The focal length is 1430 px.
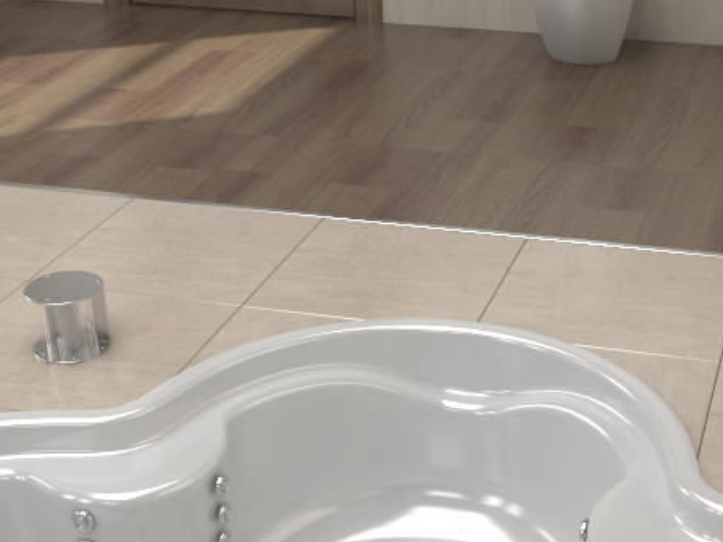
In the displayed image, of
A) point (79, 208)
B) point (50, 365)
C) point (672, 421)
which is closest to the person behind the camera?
point (672, 421)

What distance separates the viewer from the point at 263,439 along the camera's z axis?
2815 mm

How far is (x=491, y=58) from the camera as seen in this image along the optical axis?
461cm

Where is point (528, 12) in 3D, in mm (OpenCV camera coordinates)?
(568, -879, 4841)

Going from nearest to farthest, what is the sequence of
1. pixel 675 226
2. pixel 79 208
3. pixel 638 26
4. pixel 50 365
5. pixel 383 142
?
pixel 50 365, pixel 675 226, pixel 79 208, pixel 383 142, pixel 638 26

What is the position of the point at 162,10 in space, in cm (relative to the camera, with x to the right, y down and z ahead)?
(-71, -94, 527)

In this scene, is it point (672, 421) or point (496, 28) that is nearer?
point (672, 421)

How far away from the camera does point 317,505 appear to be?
2.92 metres

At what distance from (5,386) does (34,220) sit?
2.70 ft

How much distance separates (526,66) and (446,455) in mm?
1927

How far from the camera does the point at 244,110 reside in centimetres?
421

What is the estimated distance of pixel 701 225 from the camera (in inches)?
131

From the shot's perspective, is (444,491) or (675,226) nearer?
(444,491)

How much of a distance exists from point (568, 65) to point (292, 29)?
40.2 inches

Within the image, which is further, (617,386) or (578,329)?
(578,329)

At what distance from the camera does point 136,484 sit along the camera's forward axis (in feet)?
8.27

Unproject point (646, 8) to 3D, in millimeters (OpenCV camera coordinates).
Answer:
(945, -871, 4698)

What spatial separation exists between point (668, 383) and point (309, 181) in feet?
4.32

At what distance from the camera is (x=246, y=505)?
9.28 ft

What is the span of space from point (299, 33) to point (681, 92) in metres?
1.40

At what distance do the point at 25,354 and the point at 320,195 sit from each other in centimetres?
96

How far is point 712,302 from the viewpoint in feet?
9.68

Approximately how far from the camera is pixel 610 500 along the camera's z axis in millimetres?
2397
